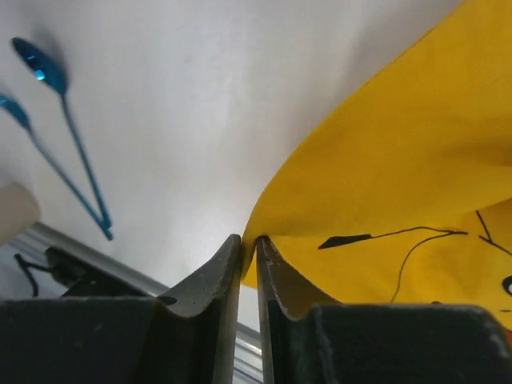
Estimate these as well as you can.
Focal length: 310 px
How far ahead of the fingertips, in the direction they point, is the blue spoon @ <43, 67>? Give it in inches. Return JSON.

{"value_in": 7.4}

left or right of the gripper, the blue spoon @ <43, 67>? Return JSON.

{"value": "left"}

